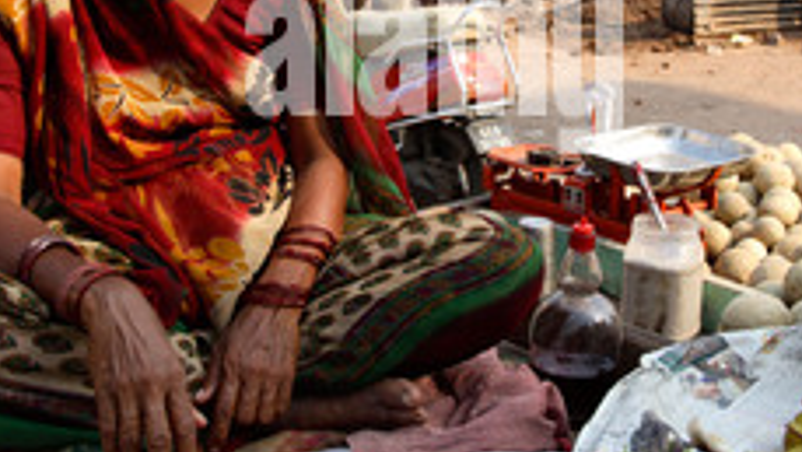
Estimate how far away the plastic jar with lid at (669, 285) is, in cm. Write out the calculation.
Endpoints: (664, 213), (664, 342)
Actual size ≈ 29.8 cm
Size in the image = 342 − 213 = 129 px
Focal length ≈ 1110 px
Distance = focal length × actual size ÷ size in the image = 1110 × 29.8 ÷ 129 = 256.4 cm
